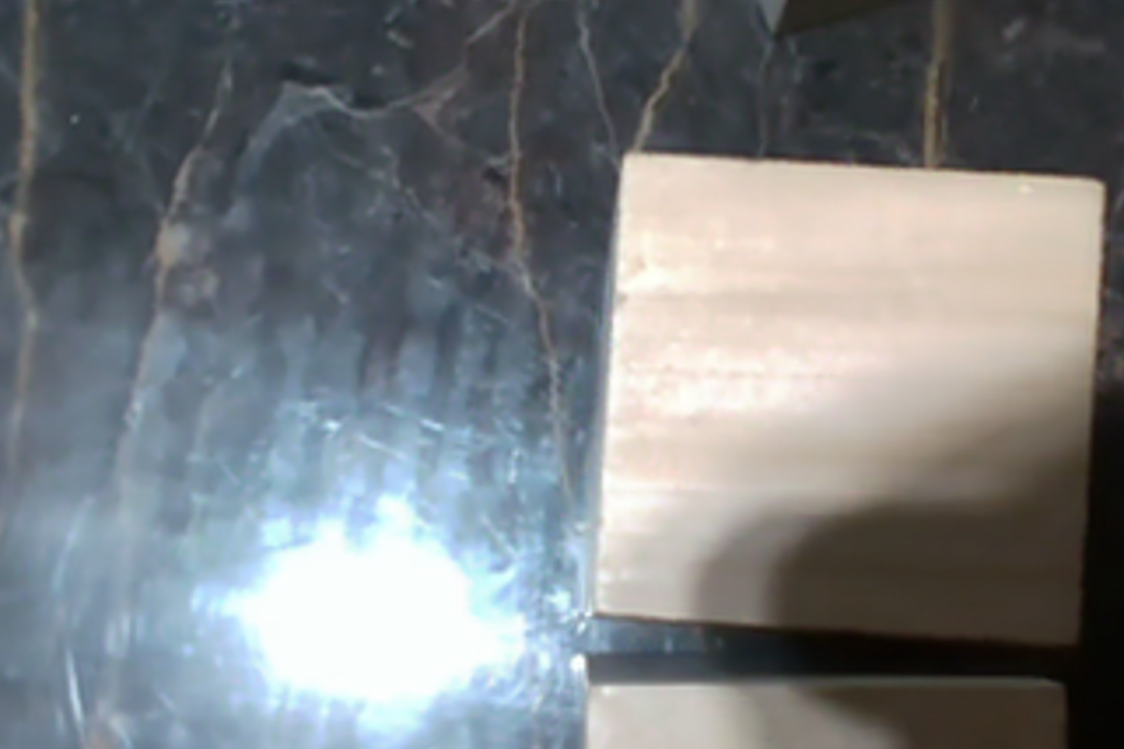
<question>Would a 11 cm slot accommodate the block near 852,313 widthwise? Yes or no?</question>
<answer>Yes.</answer>
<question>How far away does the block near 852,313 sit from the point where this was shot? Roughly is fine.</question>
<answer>20 cm.</answer>
